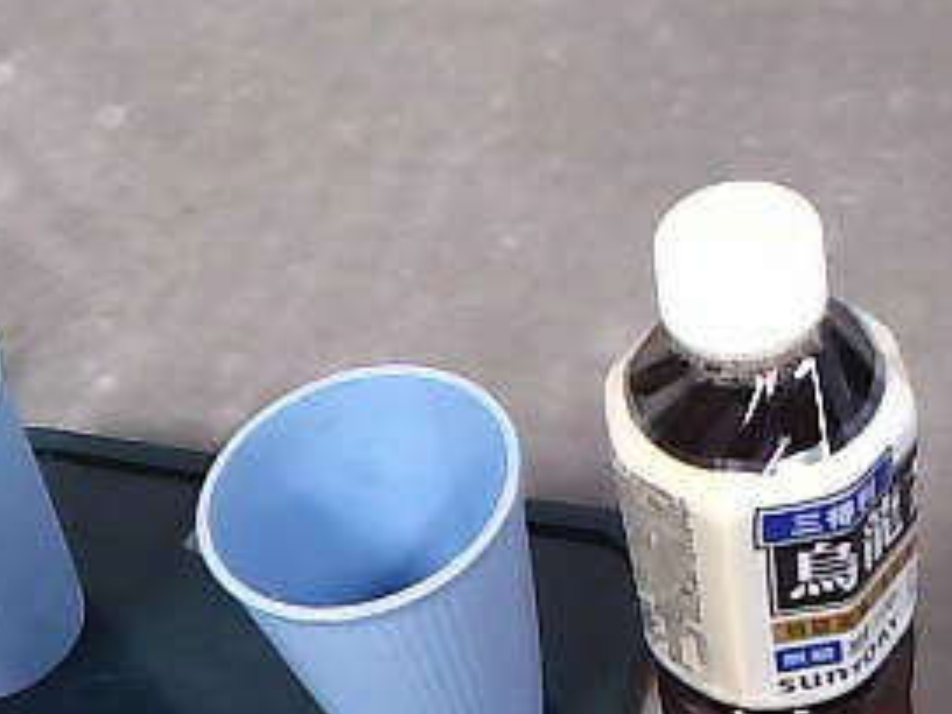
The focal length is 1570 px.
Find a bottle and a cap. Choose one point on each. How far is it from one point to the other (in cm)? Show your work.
Bottle: at (757, 407), depth ≈ 29.3 cm
Cap: at (736, 246), depth ≈ 28.3 cm
Gap in the image plane ≈ 2.9 cm
Depth gap = 29.3 − 28.3 = 1.0 cm
Distance = √(gap in the image plane² + depth gap²) = √(2.9² + 1.0²) = 3.1 cm
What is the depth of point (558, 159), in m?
0.637
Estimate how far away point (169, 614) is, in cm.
51.5
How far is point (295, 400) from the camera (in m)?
0.419
